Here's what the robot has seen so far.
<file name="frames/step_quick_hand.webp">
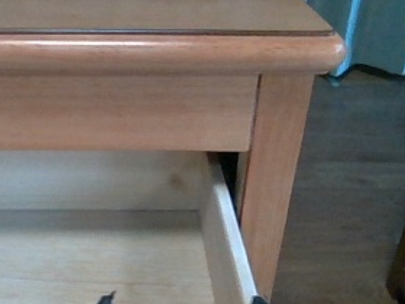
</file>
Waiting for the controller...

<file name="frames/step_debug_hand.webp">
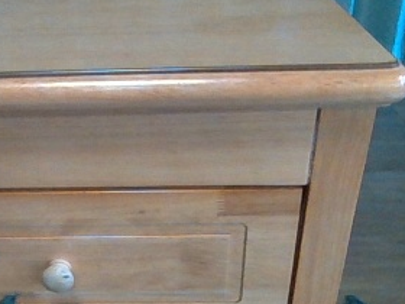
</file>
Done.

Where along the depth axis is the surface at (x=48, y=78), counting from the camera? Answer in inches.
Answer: 14.3
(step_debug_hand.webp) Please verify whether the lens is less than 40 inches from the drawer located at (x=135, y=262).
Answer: yes
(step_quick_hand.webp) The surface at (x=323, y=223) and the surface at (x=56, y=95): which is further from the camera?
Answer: surface at (x=323, y=223)
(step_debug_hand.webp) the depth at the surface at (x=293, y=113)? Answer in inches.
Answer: 15.5
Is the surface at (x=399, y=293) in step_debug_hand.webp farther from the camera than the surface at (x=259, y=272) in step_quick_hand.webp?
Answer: yes
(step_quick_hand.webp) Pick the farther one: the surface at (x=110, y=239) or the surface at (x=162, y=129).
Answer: surface at (x=110, y=239)
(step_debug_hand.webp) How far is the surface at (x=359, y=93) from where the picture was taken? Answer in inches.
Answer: 14.9
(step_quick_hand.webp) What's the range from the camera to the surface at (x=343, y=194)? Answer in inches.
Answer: 45.9
